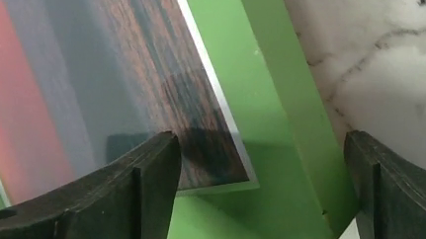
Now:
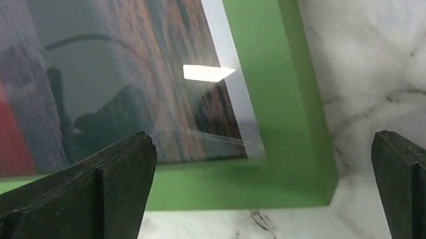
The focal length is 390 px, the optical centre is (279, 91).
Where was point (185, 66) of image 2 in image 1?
moved
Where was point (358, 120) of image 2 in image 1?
[352, 75]
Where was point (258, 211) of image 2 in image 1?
hidden
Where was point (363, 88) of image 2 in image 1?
[350, 39]
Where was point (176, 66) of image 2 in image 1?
moved
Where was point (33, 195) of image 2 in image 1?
on the gripper
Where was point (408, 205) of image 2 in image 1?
on the gripper
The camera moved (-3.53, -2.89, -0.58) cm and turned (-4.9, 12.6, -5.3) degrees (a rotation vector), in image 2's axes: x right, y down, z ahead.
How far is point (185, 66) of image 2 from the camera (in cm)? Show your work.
In image 1: it moved, so can't triangulate
Depth: about 16.3 cm
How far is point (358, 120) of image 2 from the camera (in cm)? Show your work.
In image 1: (352, 75)
Lens distortion: small
Corrected for the turn = (352, 75) rotated by (4.9, -12.6, 5.3) degrees = (268, 45)
Parallax in x = 268 - 358 = -90 px
Pixels from centre = 268 - 279 = -11 px
Depth = (focal length * move right - pixels from centre * move ahead) / parallax = (390 * (-3.53) - (-11) * (-0.58)) / (-90) = (-1376.7 - 6.38) / (-90) = -1383.08 / (-90) = 15.4 cm
